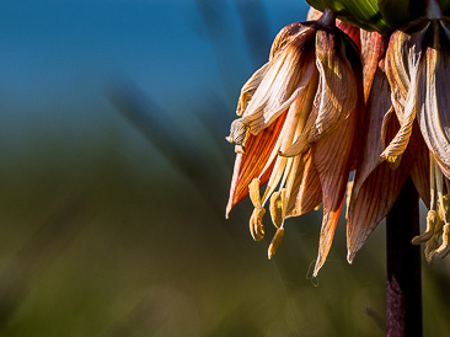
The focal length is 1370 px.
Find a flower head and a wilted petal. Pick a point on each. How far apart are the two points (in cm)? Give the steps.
Flower head: pixel (433, 133), depth ≈ 30.9 cm
Wilted petal: pixel (332, 180), depth ≈ 32.4 cm
Difference across the image ≈ 2.6 cm
Depth difference = 32.4 − 30.9 = 1.5 cm
Distance = √(difference across the image² + depth difference²) = √(2.6² + 1.5²) = 3.0 cm
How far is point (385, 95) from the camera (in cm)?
32.7
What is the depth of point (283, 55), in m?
0.329
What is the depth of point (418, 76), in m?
0.315
